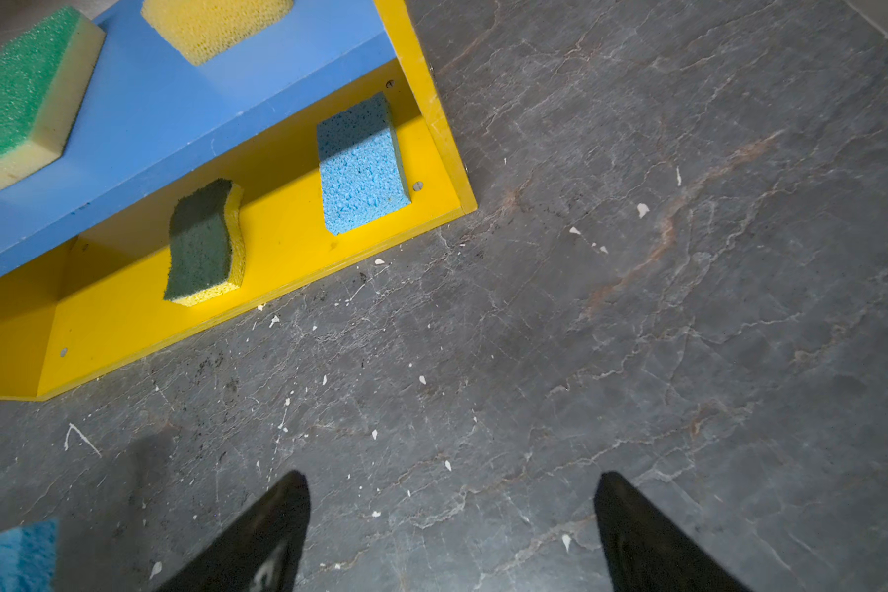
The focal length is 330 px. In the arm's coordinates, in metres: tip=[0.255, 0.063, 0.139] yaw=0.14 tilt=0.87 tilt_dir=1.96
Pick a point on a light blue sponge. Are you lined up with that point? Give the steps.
Light blue sponge: at (360, 157)
Going straight down, the gripper lands at: (516, 458)
Gap right in the image ≈ -0.122 m
Gap up in the image ≈ 0.231 m
Image right, in the arm's axes = (cos(yaw), sin(yaw)) = (cos(0.14), sin(0.14)) = (0.990, 0.140)
Image up, in the arm's axes = (-sin(yaw), cos(yaw)) = (-0.140, 0.990)
Move = gap right × image right + gap up × image up = -0.122 × (0.990, 0.140) + 0.231 × (-0.140, 0.990) = (-0.153, 0.212) m
Goal = tip + move = (0.255, 0.063) + (-0.153, 0.212) = (0.102, 0.275) m
Distance to move = √((-0.153)² + 0.212²) = 0.261 m
Lined up (within 0.02 m)? 0.261 ≥ 0.02, so no
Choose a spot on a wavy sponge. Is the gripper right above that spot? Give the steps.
Wavy sponge: at (202, 27)
Going straight down, the gripper lands at: (516, 458)
Gap right in the image ≈ -0.132 m
Gap up in the image ≈ 0.199 m
Image right, in the arm's axes = (cos(yaw), sin(yaw)) = (cos(0.14), sin(0.14)) = (0.990, 0.140)
Image up, in the arm's axes = (-sin(yaw), cos(yaw)) = (-0.140, 0.990)
Move = gap right × image right + gap up × image up = -0.132 × (0.990, 0.140) + 0.199 × (-0.140, 0.990) = (-0.159, 0.179) m
Goal = tip + move = (0.255, 0.063) + (-0.159, 0.179) = (0.096, 0.242) m
Distance to move = √((-0.159)² + 0.179²) = 0.239 m
Lined up (within 0.02 m)? 0.239 ≥ 0.02, so no
